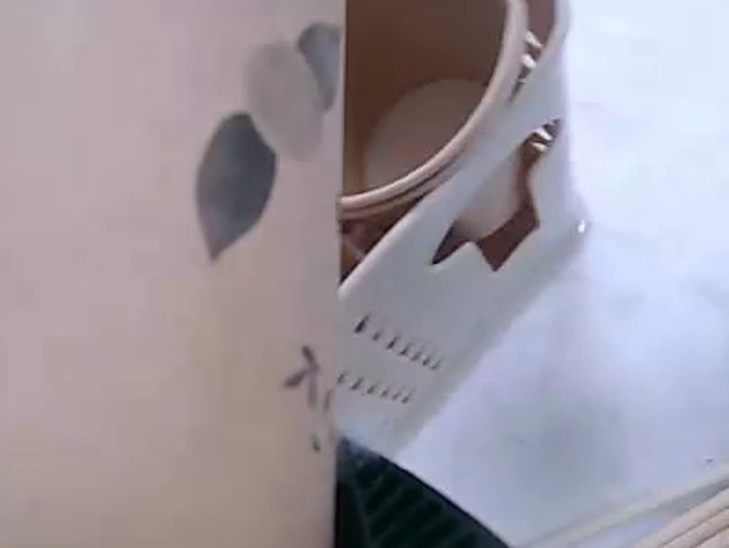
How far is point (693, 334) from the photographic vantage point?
1.017 ft

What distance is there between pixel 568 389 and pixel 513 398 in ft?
0.071

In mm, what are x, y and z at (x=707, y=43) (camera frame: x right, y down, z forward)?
(135, -91, 331)

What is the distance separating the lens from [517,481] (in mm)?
319

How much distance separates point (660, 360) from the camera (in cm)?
31.2

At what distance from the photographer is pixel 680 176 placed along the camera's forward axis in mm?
324

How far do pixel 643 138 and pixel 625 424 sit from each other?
0.113 metres

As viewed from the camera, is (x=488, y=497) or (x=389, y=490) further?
(x=488, y=497)

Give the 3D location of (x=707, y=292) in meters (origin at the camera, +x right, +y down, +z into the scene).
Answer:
(0.129, 0.007, 0.312)

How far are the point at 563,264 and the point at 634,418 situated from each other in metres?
0.066

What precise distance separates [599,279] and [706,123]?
0.237 ft

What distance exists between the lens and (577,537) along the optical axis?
12.09 inches

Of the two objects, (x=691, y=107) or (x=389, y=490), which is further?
(x=691, y=107)

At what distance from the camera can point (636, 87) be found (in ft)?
1.105

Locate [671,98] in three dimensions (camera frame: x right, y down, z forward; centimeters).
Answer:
(12.1, -6.9, 33.1)

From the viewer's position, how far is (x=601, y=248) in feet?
1.077

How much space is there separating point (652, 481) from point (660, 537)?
2.0 cm

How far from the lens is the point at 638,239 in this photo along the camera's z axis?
0.324m

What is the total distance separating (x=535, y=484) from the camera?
31.6 cm

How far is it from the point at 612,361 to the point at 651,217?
58mm
